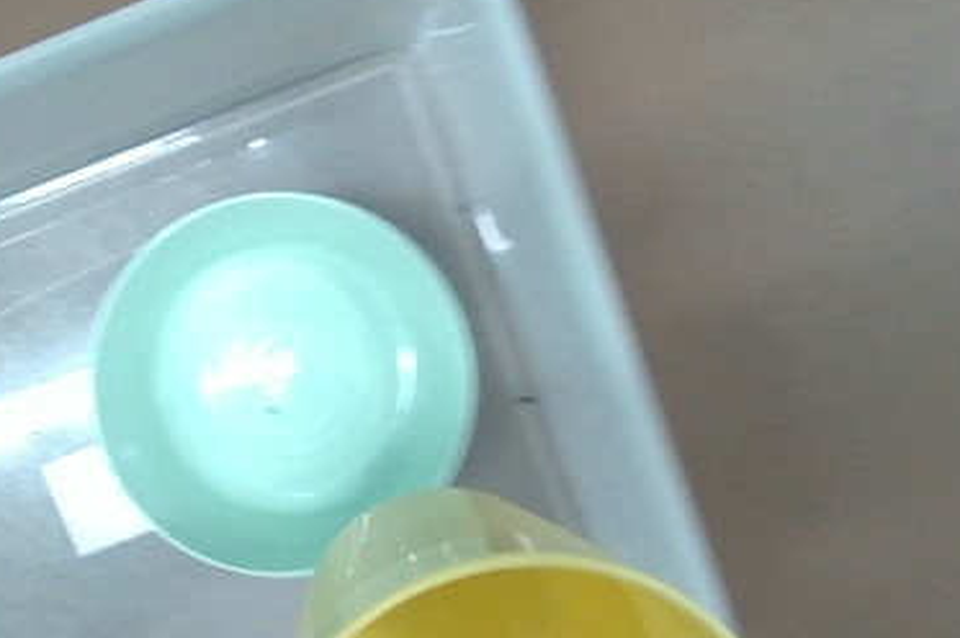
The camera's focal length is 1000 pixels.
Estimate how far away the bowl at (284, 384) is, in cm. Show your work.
Physical span ≈ 13.1 cm
Opposite edges: (117, 478), (437, 271)
Span in the image = sqrt((437 - 117)^2 + (478 - 271)^2) = 381 px
Distance from the camera = focal length * physical span / span in the image = 1000 * 13.1 / 381 = 34.4 cm
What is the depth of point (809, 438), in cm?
35.7
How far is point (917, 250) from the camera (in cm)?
35.1
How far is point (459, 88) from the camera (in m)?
0.333
